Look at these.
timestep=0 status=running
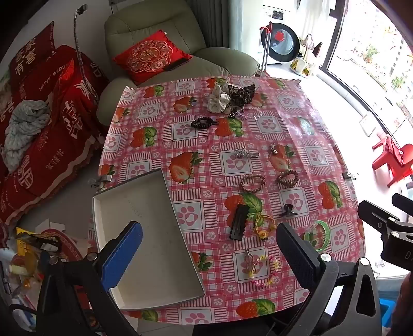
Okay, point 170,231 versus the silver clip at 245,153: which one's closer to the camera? point 170,231
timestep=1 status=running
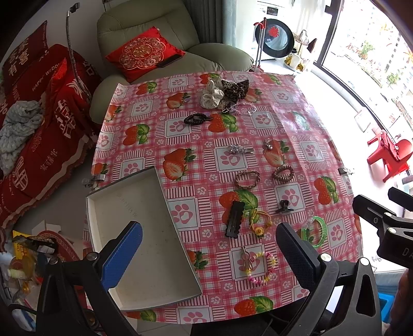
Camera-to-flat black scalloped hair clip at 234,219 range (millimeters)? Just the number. 320
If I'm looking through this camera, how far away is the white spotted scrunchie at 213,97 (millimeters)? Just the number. 430
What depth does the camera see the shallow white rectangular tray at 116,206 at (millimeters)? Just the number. 334
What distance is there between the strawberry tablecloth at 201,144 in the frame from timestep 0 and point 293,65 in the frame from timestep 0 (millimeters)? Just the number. 2229
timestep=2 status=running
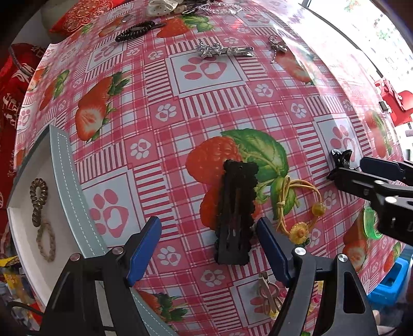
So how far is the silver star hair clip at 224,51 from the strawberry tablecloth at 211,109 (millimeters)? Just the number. 87
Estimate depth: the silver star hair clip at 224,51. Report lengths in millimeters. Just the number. 141
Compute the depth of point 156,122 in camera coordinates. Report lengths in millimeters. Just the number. 131
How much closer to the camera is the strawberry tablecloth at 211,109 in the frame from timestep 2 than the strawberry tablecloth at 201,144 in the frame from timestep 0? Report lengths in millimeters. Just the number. 284
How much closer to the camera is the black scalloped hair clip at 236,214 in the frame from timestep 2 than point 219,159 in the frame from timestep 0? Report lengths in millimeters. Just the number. 281
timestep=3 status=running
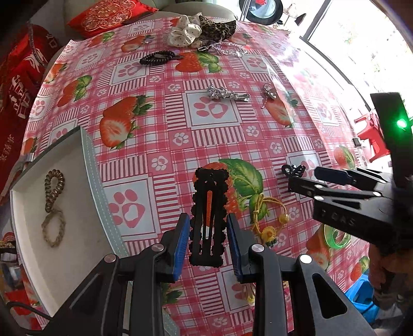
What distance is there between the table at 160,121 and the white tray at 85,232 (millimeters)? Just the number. 173
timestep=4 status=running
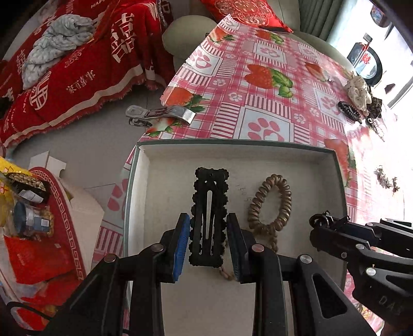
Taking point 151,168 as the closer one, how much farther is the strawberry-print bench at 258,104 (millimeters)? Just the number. 37
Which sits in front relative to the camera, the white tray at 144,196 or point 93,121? white tray at 144,196
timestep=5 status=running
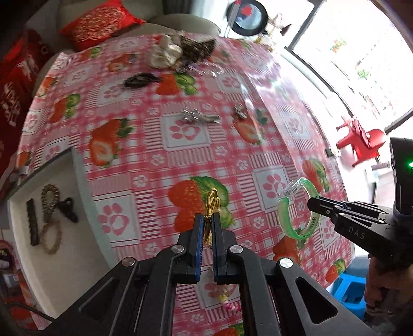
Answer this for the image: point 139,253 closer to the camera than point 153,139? yep
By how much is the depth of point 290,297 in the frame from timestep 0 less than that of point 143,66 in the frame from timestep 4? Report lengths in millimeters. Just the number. 354
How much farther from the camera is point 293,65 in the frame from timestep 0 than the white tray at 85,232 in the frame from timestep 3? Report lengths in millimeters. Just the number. 1445
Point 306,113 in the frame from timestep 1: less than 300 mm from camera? nope
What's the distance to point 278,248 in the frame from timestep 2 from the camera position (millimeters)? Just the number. 77
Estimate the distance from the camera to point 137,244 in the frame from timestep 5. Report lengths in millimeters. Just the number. 181
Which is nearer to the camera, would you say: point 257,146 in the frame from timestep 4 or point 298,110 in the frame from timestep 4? point 257,146 in the frame from timestep 4
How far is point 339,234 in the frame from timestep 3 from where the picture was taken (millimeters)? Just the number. 188
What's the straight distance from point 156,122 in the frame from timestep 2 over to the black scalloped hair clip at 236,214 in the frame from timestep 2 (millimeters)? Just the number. 104
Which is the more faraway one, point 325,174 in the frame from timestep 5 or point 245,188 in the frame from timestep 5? point 325,174 in the frame from timestep 5
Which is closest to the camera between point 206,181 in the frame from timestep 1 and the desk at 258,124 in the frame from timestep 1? point 206,181 in the frame from timestep 1
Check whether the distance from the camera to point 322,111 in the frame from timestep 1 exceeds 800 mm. yep
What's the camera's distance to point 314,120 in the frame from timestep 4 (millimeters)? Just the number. 190
